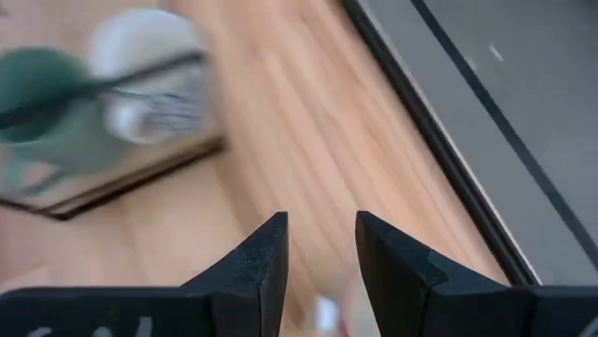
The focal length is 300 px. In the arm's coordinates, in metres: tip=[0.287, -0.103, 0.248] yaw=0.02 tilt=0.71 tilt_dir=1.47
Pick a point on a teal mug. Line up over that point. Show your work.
Teal mug: pixel (61, 139)
Where the gripper would land: (282, 261)
Error right in the image: about -0.178 m
Error up in the image: about 0.080 m
Image right, in the arm's axes = (cos(yaw), sin(yaw)) = (cos(0.02), sin(0.02)) = (1.000, 0.020)
Image up, in the arm's axes = (-sin(yaw), cos(yaw)) = (-0.020, 1.000)
Move = error right * image right + error up * image up = -0.178 * (1.000, 0.020) + 0.080 * (-0.020, 1.000) = (-0.180, 0.076) m
Goal = tip + move = (0.287, -0.103) + (-0.180, 0.076) = (0.107, -0.027) m
Distance to move = sqrt((-0.180)^2 + 0.076^2) = 0.195 m
Lined up before moving (within 0.02 m)? 0.195 >= 0.02, so no
